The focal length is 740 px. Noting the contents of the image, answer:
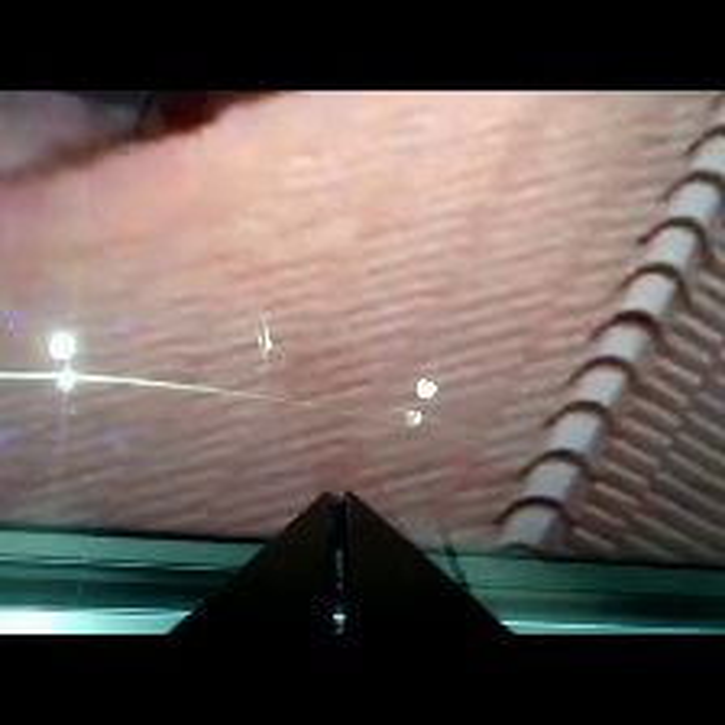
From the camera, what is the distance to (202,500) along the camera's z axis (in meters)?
0.274

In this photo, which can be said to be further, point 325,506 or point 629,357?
point 629,357

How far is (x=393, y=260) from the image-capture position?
0.796 ft

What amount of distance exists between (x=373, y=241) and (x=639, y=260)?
0.309ft

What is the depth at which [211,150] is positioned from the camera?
0.219 metres

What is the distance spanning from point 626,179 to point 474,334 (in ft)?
0.227

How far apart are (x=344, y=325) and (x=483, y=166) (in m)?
0.067

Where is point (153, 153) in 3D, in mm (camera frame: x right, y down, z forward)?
(-47, -73, 217)

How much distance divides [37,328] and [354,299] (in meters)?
0.101

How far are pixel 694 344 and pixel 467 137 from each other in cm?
11.8

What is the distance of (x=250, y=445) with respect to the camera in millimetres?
264

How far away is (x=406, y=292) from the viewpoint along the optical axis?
9.75 inches

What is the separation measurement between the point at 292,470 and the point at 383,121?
4.85 inches

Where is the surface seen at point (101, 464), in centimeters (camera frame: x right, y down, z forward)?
(-7.4, 2.2, 25.9)

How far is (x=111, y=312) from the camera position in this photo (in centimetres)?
23.2

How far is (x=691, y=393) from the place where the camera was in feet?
0.924

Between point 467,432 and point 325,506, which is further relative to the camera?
point 467,432

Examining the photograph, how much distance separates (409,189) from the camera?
9.21 inches

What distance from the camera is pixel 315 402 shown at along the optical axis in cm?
25.9

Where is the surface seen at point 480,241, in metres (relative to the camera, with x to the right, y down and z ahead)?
(0.055, -0.053, 0.244)
